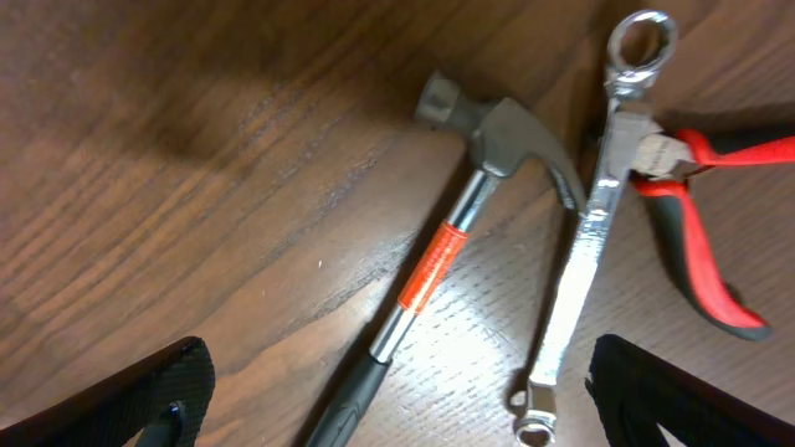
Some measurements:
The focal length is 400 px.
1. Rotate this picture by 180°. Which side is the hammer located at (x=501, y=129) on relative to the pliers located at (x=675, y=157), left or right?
right
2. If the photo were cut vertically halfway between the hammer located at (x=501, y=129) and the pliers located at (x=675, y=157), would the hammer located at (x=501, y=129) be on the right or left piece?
left
